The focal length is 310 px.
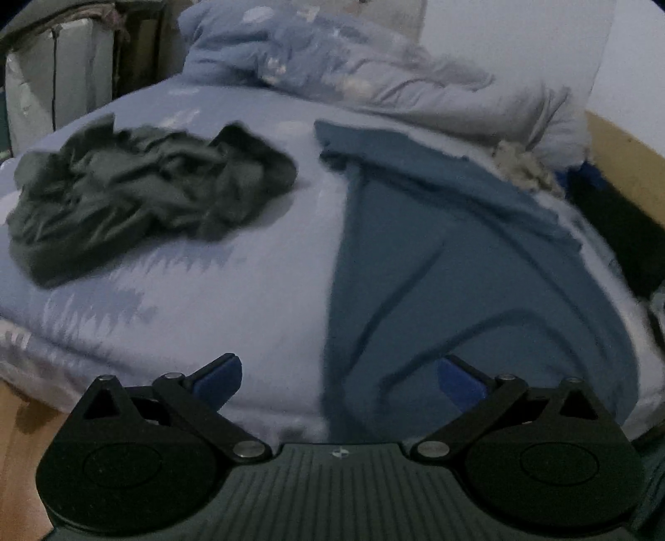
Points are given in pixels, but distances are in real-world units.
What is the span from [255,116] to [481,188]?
432mm

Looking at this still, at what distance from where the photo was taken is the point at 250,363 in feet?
0.603

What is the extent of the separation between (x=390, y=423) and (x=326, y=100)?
759 mm

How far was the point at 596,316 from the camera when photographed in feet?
1.018

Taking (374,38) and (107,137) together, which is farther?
(374,38)

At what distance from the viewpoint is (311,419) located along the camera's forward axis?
0.586 ft

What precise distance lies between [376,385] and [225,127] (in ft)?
0.866

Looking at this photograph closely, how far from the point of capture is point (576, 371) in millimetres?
226

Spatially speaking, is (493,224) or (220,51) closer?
(493,224)

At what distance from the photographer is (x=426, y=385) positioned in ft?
0.648

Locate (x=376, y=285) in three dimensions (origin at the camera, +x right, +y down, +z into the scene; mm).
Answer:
(27, 2, 249)

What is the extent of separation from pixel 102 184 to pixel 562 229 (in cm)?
65.0

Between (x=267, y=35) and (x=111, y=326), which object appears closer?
(x=111, y=326)

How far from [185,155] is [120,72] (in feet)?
3.756

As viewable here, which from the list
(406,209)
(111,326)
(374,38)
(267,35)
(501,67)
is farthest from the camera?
(501,67)

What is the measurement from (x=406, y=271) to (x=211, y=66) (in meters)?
0.811

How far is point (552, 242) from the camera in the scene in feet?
1.382

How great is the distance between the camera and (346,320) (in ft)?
0.721

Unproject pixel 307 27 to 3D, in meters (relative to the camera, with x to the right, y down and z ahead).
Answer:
(-0.097, -0.695, 0.620)

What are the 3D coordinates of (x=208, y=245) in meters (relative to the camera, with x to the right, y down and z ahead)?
(-0.112, -0.032, 0.237)

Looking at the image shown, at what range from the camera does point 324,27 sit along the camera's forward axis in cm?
71.9

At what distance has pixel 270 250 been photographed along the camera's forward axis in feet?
0.826

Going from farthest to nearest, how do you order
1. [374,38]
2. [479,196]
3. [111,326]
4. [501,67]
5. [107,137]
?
1. [501,67]
2. [374,38]
3. [479,196]
4. [107,137]
5. [111,326]
